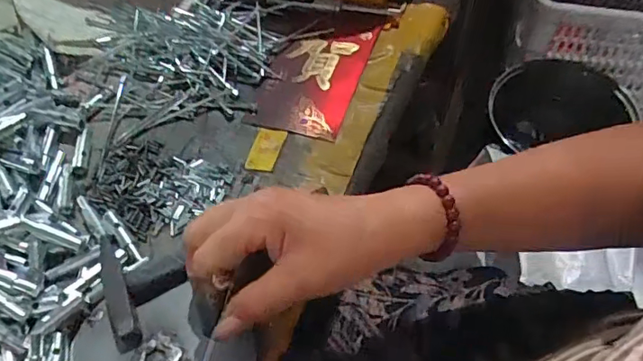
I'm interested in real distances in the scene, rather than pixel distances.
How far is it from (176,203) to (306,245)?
160mm

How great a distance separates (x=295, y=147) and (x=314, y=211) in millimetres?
143

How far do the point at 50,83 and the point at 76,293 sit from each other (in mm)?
243

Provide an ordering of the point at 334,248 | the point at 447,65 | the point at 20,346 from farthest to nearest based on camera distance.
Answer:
the point at 447,65, the point at 20,346, the point at 334,248

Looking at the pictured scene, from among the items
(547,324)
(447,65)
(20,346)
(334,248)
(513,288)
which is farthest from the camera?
(447,65)

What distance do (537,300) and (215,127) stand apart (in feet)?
1.075

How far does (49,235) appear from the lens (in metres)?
0.384

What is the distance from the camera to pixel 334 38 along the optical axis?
52.0 centimetres

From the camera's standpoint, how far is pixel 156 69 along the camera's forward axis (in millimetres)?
509

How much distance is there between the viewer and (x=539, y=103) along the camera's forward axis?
122.8 cm

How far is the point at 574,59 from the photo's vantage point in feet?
3.663

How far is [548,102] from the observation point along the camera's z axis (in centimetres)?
122.1

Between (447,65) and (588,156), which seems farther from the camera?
(447,65)

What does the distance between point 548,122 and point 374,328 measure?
1006 mm

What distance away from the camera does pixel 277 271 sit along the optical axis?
0.980 feet

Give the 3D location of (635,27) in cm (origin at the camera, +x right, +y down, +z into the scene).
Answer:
(60.1, -29.3, 104.4)

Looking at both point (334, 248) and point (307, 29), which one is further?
point (307, 29)

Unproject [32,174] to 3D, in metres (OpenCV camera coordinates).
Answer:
(-0.245, -0.005, 0.439)

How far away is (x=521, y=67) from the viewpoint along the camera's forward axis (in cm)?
112.4

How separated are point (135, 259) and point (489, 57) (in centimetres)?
102.0

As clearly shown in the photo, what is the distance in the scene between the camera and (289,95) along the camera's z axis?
1.570 feet

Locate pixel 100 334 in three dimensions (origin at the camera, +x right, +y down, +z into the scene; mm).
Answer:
(-152, 106, 351)

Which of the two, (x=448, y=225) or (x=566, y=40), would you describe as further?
(x=566, y=40)
